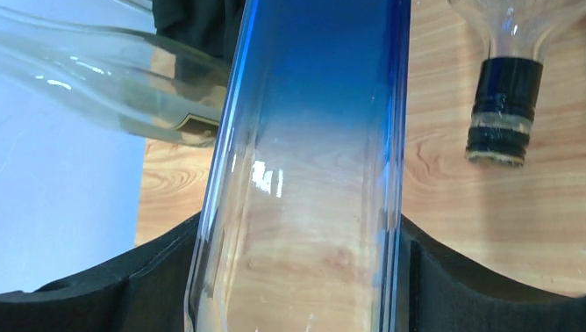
[request] How much deeper does the spot at 411,104 sit in the image than the spot at 322,238? (Unit: centimeters) Roughly is fine.
[reply] 20 cm
[request] Which is nearest the camera out of the spot at 483,192 and the spot at 122,297?
[reply] the spot at 122,297
[request] Which is nearer to us in this shot, the spot at 267,313 or the spot at 63,240?
[reply] the spot at 267,313
